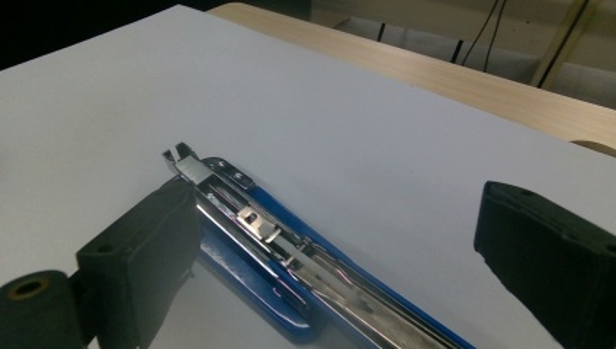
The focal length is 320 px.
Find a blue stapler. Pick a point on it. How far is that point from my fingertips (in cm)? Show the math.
Where the fingertips would meet: pixel (332, 198), depth: about 11.2 cm
Blue stapler: pixel (308, 288), depth: about 13.7 cm
Forward = object depth - fingertip depth = 13.7 - 11.2 = 2.5 cm
Right of the fingertips: about -0.8 cm
Down from the fingertips: about 4.1 cm
Straight-line distance = sqrt(forward^2 + right^2 + down^2) = sqrt(2.5^2 + (-0.8)^2 + 4.1^2) = 4.9 cm
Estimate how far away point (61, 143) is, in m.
0.27
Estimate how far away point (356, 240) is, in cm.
18.5
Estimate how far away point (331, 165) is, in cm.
22.9
